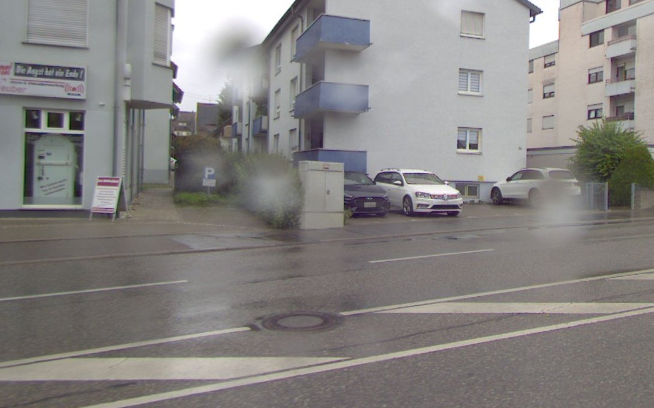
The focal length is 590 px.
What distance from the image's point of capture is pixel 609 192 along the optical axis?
940 inches

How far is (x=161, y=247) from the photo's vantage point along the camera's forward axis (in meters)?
10.7

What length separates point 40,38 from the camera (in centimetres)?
1521

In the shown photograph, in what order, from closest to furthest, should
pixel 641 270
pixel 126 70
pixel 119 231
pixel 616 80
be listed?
pixel 641 270, pixel 119 231, pixel 126 70, pixel 616 80

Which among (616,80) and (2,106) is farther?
(616,80)

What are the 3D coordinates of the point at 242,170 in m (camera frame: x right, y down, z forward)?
(-3.08, -1.20, 21.92)

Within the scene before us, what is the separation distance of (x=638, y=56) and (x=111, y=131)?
1455 inches

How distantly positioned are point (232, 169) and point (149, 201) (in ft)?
23.1

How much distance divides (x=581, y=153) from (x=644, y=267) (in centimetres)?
1765

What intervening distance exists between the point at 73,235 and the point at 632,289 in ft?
32.6

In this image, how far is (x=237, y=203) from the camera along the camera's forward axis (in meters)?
21.4

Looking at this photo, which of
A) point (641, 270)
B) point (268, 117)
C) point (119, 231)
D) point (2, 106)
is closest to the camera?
point (641, 270)

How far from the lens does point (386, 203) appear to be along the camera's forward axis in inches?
696

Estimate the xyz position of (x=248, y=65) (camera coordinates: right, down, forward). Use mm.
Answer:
(-5606, -9628, 42355)

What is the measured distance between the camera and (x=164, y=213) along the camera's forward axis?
53.9ft

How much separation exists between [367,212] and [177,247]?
812cm

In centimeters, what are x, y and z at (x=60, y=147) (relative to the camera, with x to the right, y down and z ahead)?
(-685, -143, 1580)

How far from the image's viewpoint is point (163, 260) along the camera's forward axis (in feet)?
31.7

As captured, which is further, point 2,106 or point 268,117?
point 268,117

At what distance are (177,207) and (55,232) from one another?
656 cm

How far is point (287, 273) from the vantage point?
14156mm

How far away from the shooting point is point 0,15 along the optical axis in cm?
1485

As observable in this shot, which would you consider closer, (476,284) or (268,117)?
(476,284)
